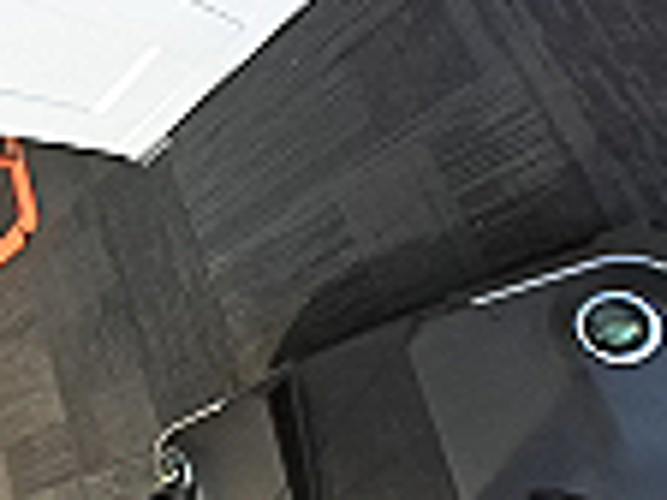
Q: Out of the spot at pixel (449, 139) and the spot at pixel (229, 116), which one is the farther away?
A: spot at pixel (229, 116)
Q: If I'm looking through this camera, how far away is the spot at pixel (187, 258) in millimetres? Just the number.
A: 1055
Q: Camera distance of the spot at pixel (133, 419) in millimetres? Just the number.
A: 1133
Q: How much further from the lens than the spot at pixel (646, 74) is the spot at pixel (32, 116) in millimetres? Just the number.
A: 201
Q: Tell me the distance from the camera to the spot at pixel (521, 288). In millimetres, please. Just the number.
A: 475
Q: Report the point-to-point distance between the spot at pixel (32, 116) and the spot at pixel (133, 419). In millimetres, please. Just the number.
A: 684
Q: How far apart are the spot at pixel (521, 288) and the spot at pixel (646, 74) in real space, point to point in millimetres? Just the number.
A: 379
